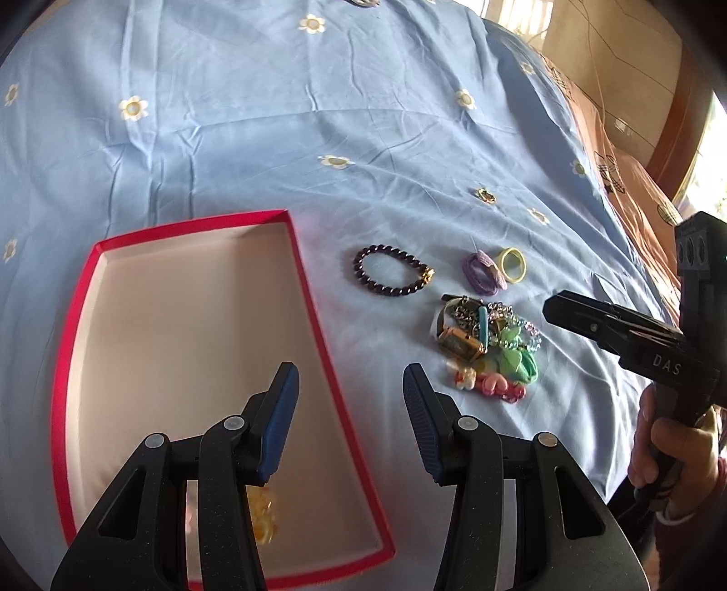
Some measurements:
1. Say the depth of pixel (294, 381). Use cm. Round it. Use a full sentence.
The camera sees pixel (294, 381) at a depth of 11 cm.
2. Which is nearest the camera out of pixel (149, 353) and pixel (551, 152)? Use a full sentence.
In the comparison between pixel (149, 353) and pixel (551, 152), the closer to the camera is pixel (149, 353).
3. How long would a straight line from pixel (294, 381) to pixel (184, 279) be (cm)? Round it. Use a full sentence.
distance from pixel (294, 381) to pixel (184, 279) is roughly 17 cm
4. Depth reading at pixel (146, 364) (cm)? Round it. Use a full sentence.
Pixel (146, 364) is at a depth of 16 cm.
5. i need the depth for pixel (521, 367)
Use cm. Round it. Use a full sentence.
From where the picture was taken, pixel (521, 367) is about 19 cm away.
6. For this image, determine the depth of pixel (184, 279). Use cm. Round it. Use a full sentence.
Pixel (184, 279) sits 22 cm from the camera.
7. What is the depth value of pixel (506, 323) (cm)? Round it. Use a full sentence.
In camera coordinates, pixel (506, 323) has a depth of 23 cm.
